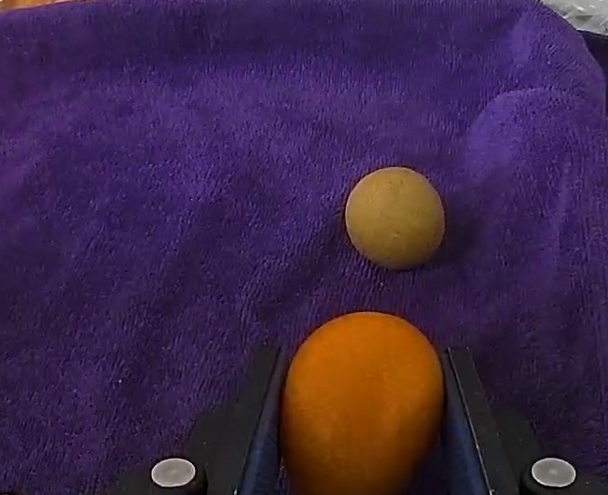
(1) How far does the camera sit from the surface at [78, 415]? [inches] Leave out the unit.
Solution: 5.3
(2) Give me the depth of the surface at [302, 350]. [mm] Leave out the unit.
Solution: 110
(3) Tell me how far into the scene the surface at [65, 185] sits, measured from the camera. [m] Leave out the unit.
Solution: 0.192
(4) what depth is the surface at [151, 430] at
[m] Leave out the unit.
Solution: 0.132
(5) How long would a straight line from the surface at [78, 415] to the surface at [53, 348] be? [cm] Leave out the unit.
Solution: 2.3
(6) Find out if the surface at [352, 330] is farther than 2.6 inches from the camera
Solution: yes
